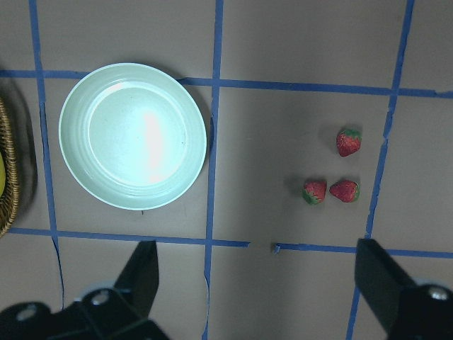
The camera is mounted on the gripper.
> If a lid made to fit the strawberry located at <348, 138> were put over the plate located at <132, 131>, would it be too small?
yes
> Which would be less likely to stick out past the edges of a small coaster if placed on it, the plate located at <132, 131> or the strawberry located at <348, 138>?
the strawberry
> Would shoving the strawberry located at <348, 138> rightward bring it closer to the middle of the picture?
no
